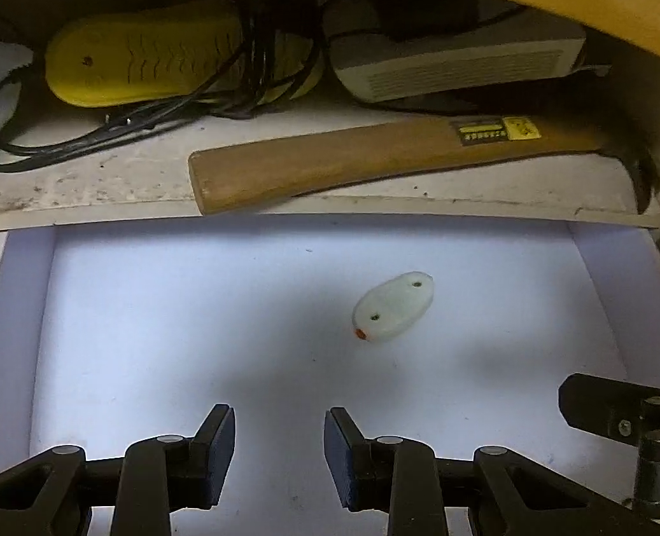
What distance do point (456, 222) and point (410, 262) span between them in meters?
0.059

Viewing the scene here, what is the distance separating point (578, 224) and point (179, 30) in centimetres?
33.2

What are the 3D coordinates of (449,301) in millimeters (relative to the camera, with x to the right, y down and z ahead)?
(79, 21, 308)

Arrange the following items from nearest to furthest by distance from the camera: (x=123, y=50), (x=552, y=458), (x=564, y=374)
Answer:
1. (x=123, y=50)
2. (x=552, y=458)
3. (x=564, y=374)

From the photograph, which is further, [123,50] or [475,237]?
[475,237]

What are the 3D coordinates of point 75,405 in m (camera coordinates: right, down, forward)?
(-0.138, 0.074, 0.224)

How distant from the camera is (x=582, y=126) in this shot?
0.917ft

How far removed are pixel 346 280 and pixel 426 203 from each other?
0.281ft

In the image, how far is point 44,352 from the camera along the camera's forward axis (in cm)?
23.7

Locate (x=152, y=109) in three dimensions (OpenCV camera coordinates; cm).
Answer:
(-8.5, -8.0, 21.3)

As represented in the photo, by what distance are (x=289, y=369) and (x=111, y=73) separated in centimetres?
18.3

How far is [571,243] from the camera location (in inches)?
14.41

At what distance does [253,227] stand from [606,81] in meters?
0.303

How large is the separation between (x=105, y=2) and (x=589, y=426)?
11.64 inches

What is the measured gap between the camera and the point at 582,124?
0.921ft

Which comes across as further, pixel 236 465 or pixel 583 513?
pixel 236 465

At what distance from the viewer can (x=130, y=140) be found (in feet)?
0.742

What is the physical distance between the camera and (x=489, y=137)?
0.240 meters

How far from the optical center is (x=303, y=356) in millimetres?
268

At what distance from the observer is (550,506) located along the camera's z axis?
0.076 meters

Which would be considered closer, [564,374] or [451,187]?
[451,187]

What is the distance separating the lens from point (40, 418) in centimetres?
21.5

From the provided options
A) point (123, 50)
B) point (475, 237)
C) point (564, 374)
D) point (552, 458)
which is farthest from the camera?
point (475, 237)
